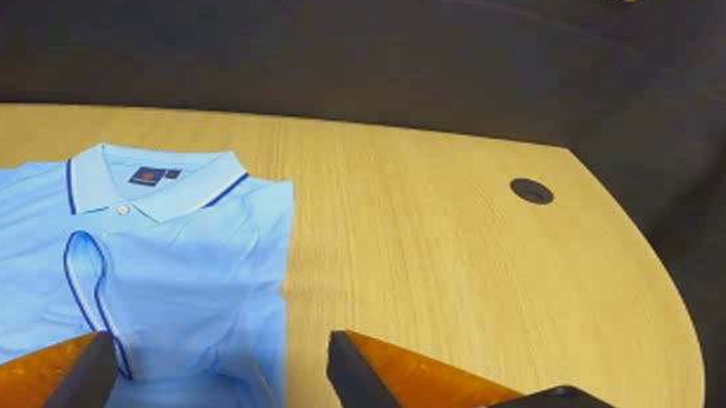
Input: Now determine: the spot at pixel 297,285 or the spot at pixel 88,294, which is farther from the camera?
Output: the spot at pixel 297,285
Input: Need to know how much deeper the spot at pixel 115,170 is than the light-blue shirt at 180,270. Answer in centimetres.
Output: approx. 7.4 cm
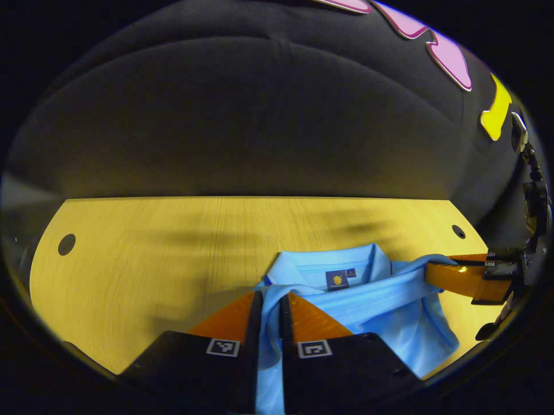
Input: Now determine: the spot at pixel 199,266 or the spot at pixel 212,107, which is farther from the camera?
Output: the spot at pixel 199,266
